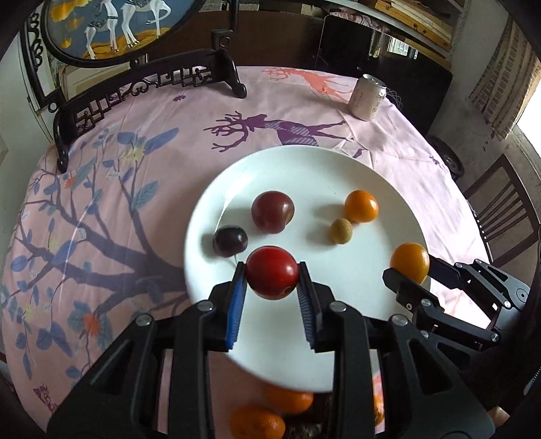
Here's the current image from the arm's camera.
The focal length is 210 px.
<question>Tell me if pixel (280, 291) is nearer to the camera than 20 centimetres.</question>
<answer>yes</answer>
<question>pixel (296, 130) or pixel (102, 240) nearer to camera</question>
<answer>pixel (102, 240)</answer>
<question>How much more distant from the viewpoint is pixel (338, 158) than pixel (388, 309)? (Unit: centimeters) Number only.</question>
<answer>7.0</answer>
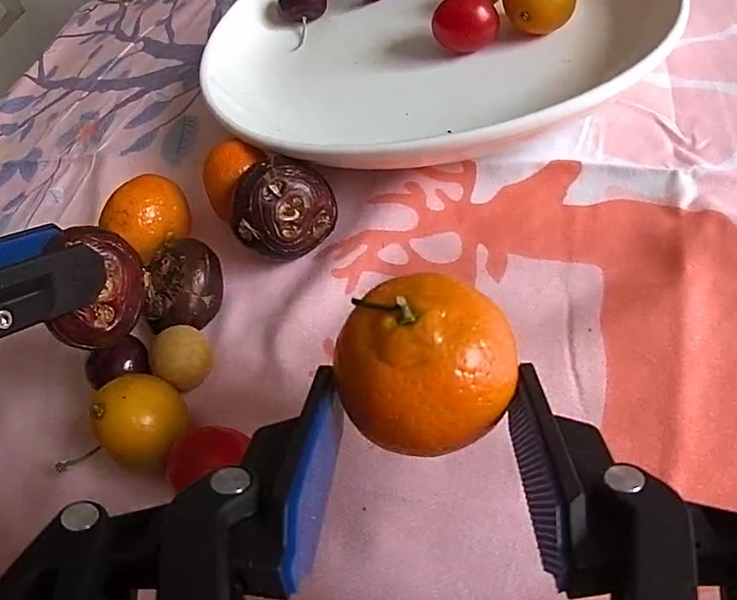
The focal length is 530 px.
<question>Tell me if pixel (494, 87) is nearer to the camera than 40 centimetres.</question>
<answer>yes</answer>
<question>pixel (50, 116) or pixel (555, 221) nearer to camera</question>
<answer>pixel (555, 221)</answer>
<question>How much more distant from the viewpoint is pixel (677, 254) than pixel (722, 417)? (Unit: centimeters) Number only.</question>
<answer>2.8</answer>
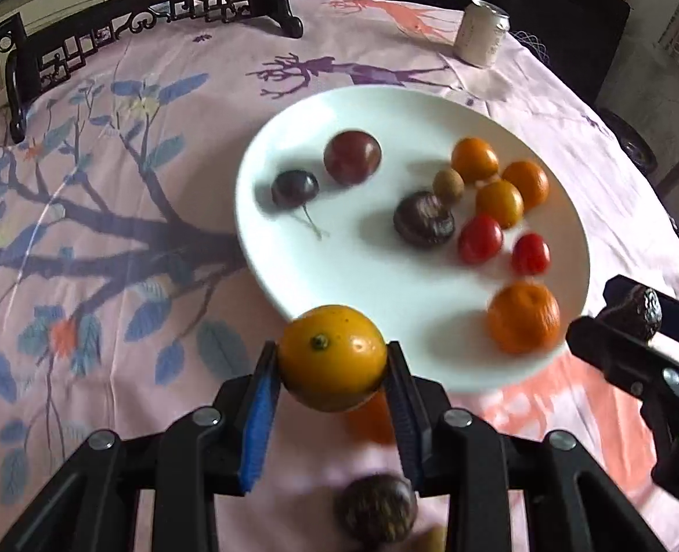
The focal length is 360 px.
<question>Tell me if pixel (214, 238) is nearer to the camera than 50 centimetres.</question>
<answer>yes</answer>
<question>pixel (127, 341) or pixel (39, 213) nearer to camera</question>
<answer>pixel (127, 341)</answer>
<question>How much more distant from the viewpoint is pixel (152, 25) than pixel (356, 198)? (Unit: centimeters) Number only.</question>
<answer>7.7</answer>
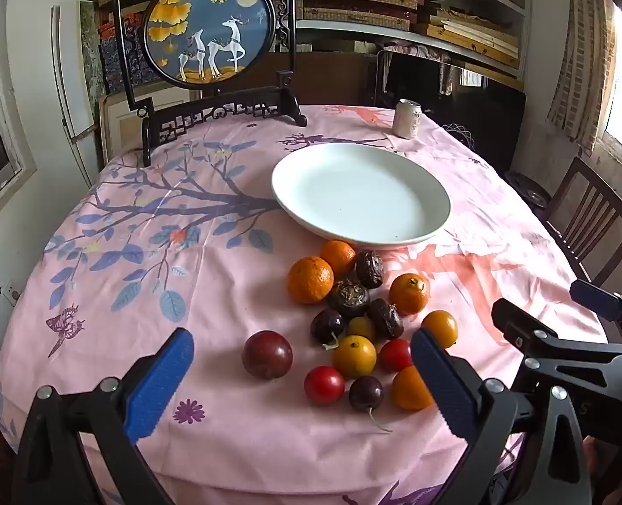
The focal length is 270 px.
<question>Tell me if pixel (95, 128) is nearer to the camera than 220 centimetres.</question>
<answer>yes</answer>
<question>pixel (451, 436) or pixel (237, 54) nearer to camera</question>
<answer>pixel (451, 436)</answer>
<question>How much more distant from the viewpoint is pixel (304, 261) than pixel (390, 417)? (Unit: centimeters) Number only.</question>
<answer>7.4</answer>
